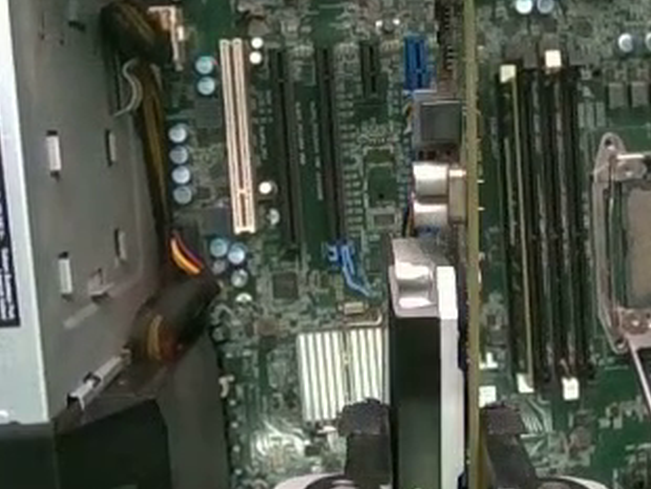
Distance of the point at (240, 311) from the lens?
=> It's roughly 389 mm from the lens.
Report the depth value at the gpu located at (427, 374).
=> Depth: 132 mm.
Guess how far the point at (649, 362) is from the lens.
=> 386 mm or so.
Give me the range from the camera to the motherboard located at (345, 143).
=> Depth: 377 mm.
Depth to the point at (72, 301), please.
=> Around 274 mm.
